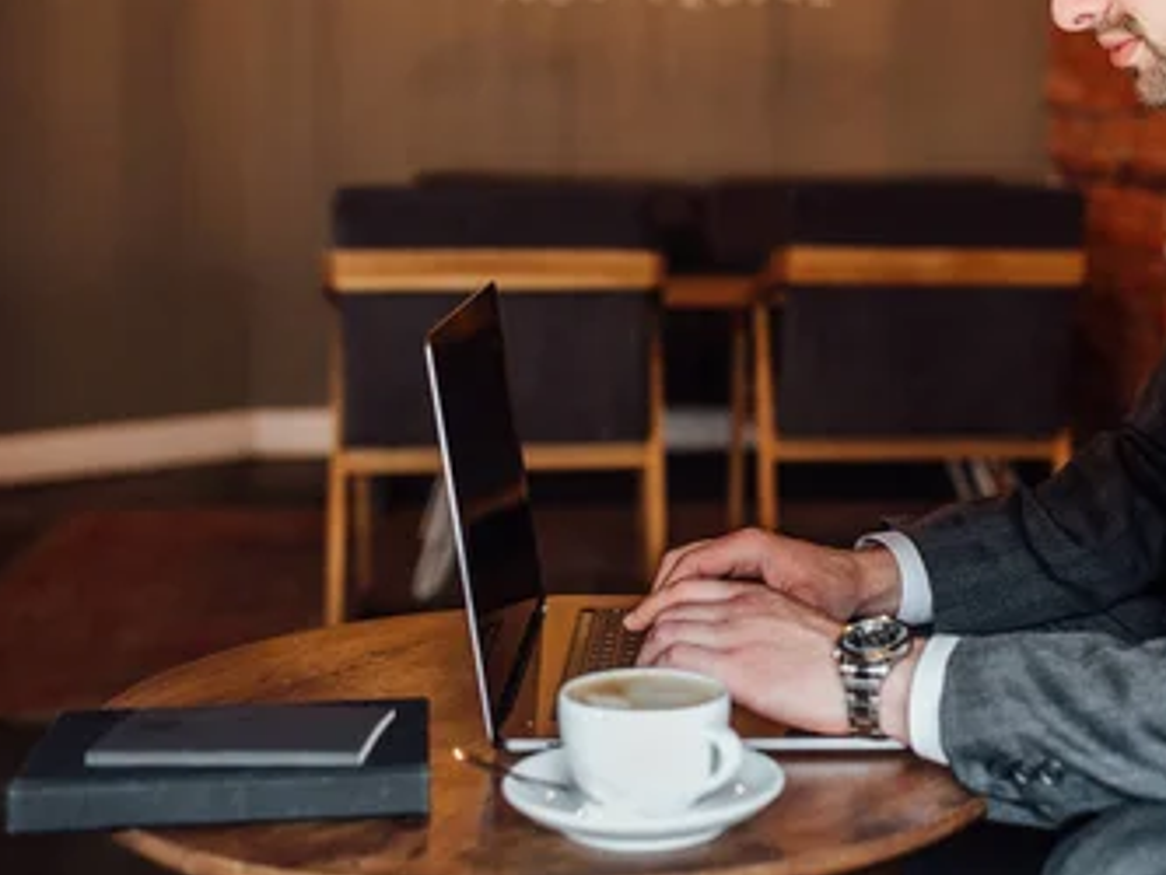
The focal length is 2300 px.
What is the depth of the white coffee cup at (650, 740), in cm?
134.1
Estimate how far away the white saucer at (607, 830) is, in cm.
134.7
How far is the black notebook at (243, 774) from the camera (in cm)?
136.4
